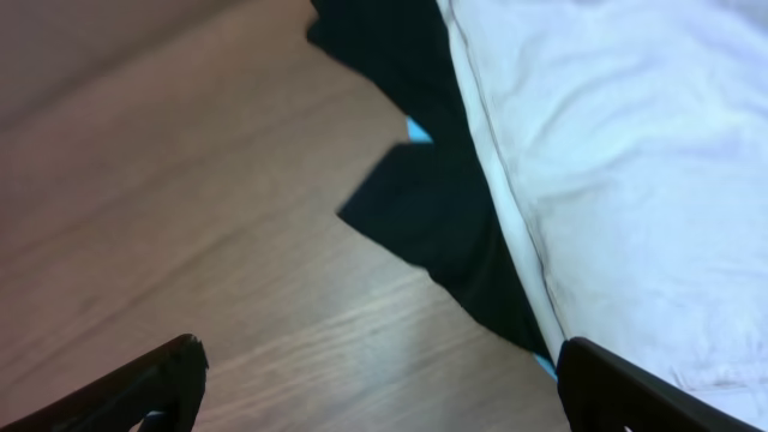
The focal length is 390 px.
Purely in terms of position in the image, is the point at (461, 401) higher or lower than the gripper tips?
lower
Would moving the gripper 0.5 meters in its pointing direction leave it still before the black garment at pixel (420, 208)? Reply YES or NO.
NO
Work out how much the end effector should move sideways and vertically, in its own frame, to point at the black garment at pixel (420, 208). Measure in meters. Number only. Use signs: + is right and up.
(0.036, -0.075)
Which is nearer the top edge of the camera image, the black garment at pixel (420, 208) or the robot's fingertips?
the black garment at pixel (420, 208)
